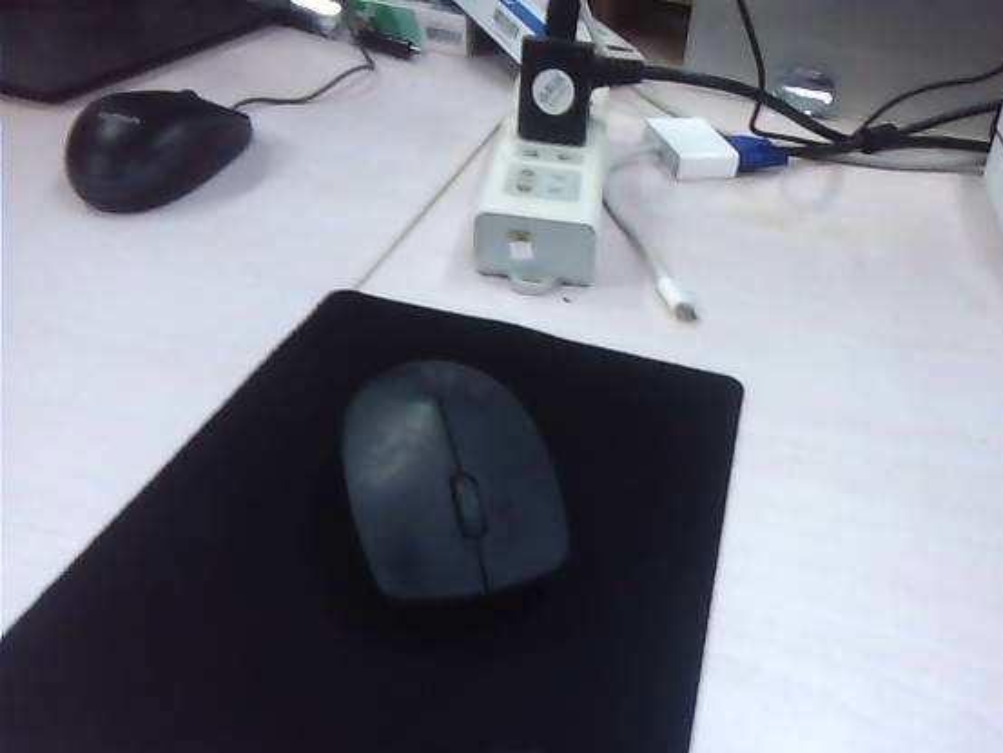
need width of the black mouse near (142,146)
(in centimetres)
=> approx. 8.3 cm
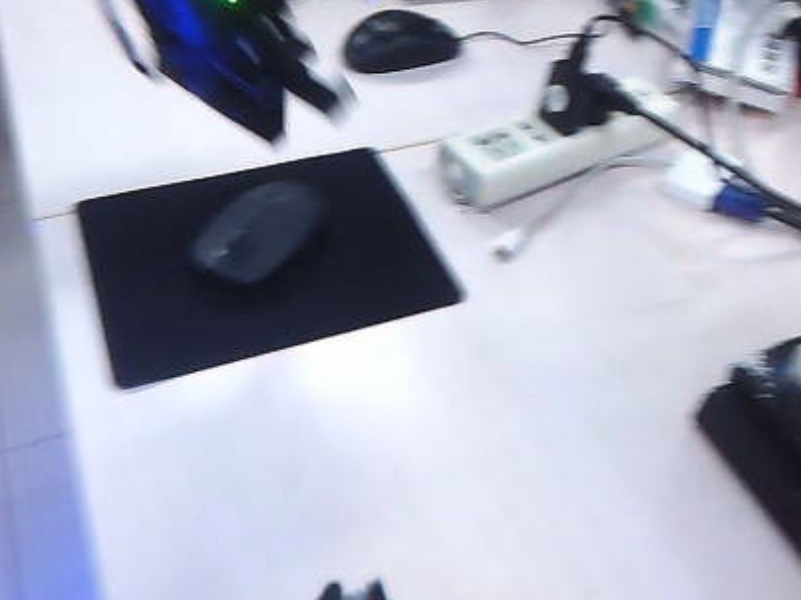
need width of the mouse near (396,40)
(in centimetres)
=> approx. 5.4 cm
